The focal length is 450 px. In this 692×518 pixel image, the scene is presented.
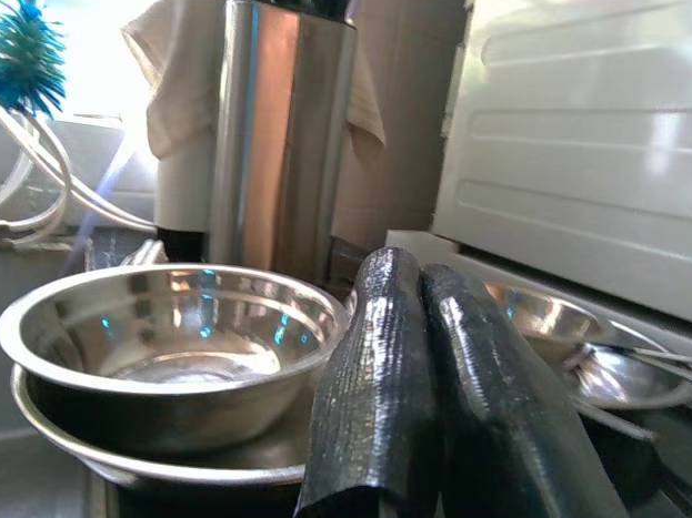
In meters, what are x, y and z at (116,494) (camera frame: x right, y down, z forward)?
(-0.084, 0.087, 0.164)

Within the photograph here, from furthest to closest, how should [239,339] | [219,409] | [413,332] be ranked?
1. [239,339]
2. [219,409]
3. [413,332]

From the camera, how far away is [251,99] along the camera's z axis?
351 mm

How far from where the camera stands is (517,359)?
62 mm

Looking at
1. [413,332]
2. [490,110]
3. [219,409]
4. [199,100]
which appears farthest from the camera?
[490,110]

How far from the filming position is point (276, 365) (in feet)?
0.762

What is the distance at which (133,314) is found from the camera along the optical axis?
0.231 meters

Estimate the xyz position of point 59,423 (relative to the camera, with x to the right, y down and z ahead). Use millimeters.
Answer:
(-102, 58, 158)

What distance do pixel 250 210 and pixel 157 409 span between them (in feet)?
0.777

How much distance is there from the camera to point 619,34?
0.409 meters

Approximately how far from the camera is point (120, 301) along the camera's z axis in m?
0.230

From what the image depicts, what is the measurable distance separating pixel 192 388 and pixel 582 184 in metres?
0.420

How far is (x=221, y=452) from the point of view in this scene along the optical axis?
178 mm

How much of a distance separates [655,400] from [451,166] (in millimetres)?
404

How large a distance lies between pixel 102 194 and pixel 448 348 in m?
0.538

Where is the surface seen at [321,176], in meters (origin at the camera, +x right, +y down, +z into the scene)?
(-0.021, -0.072, 0.391)

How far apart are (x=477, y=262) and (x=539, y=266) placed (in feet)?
0.280

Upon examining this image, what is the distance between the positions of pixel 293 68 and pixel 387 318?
1.091 feet

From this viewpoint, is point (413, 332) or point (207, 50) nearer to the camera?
point (413, 332)

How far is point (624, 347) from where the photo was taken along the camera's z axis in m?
0.305

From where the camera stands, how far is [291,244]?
0.395m
